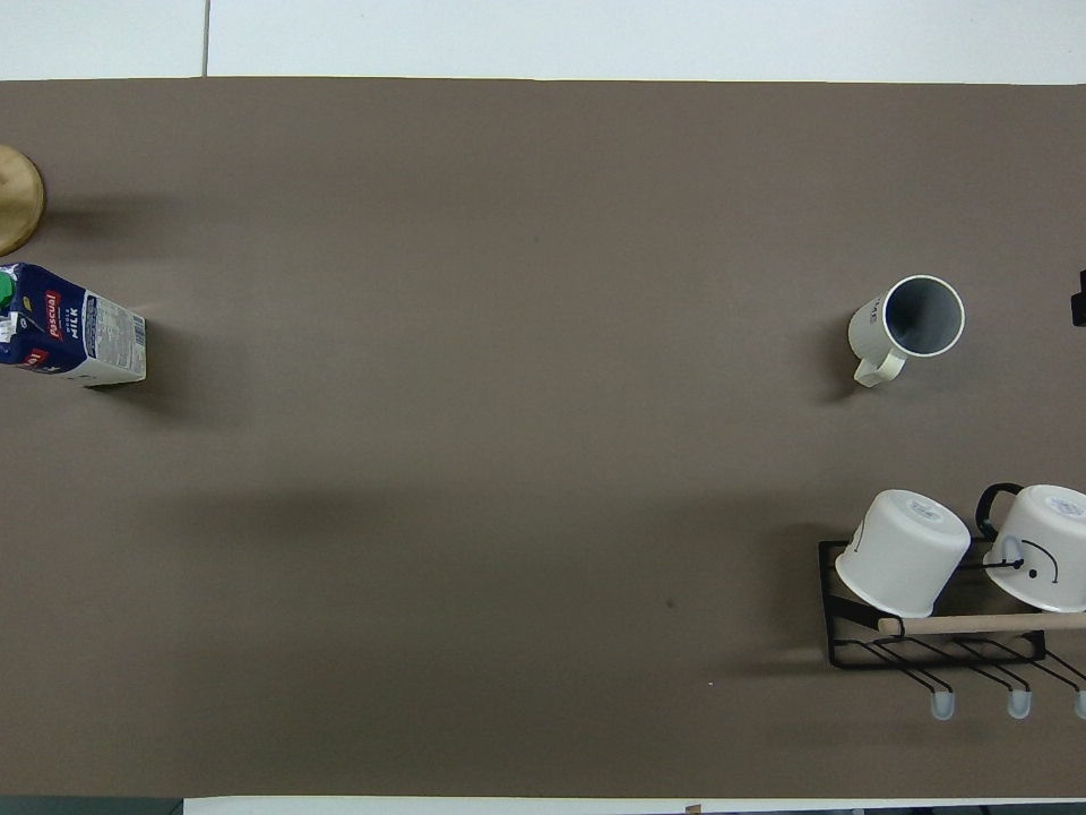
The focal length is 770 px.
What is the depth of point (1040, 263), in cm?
87.5
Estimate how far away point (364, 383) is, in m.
0.861
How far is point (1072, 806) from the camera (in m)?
0.808
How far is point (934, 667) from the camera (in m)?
0.814
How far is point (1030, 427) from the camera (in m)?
0.849
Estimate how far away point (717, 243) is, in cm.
87.9
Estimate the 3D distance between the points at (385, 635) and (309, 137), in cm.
56.6
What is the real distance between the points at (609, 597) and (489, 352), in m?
0.298
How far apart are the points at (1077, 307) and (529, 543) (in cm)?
53.6
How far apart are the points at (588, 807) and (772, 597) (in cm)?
29.4
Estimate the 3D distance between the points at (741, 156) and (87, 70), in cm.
76.7
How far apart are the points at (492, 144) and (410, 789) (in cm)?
71.2
